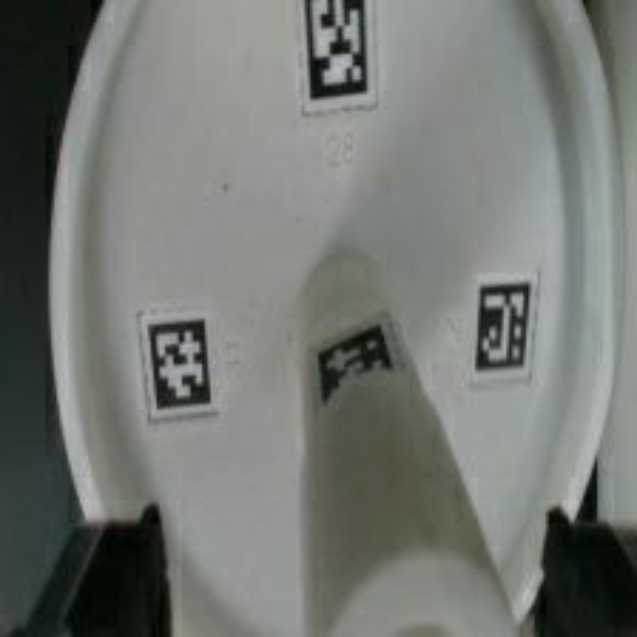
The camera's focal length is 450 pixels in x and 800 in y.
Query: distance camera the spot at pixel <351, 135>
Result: 16 centimeters
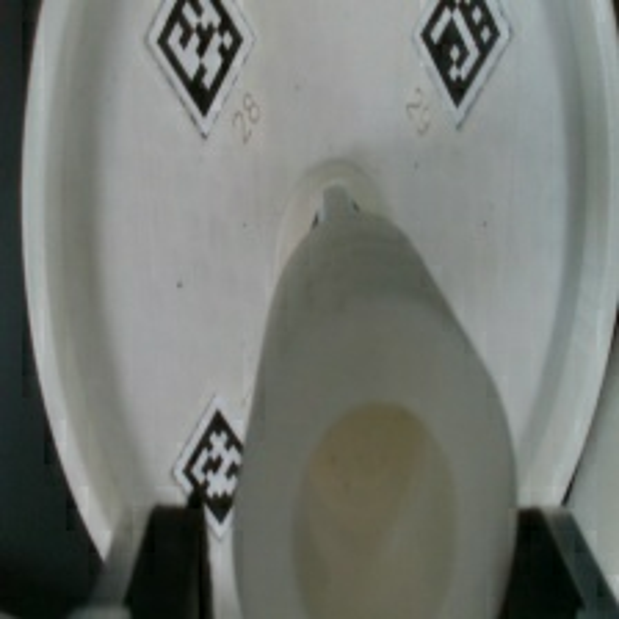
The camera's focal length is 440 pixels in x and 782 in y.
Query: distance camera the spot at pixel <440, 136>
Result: 16 centimeters
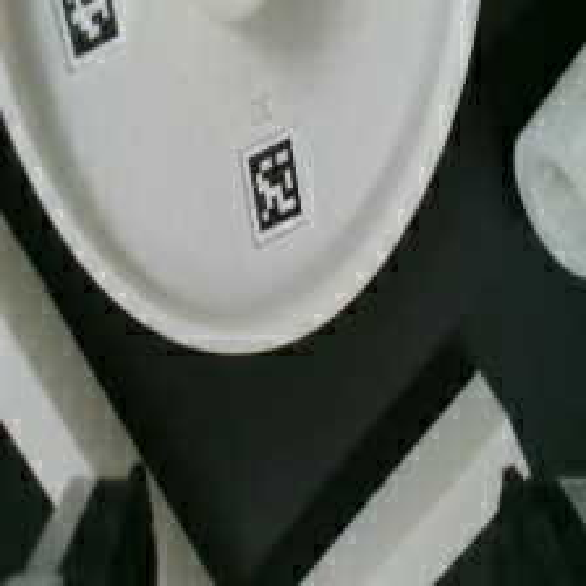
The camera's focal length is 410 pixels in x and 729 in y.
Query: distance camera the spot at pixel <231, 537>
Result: 22 centimeters
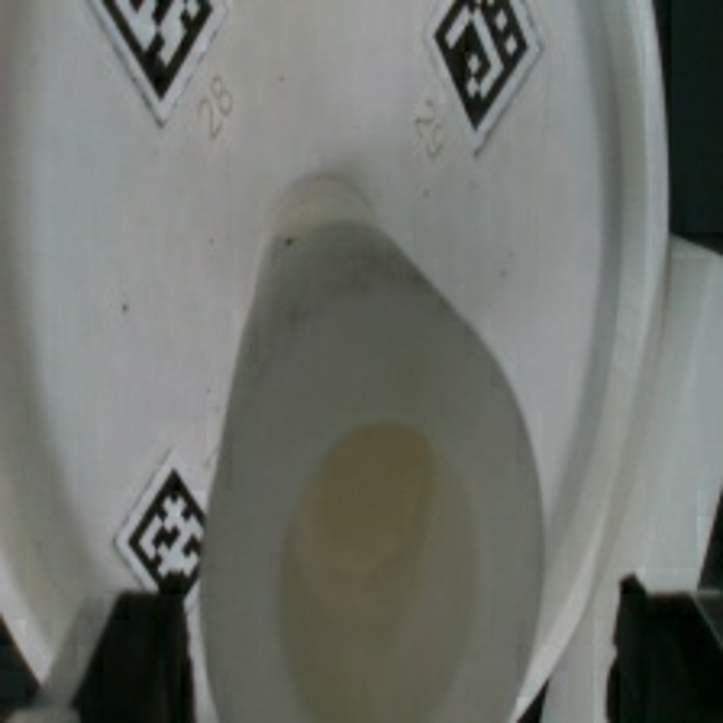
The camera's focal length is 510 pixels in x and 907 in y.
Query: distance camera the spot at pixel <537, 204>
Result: 16 centimeters
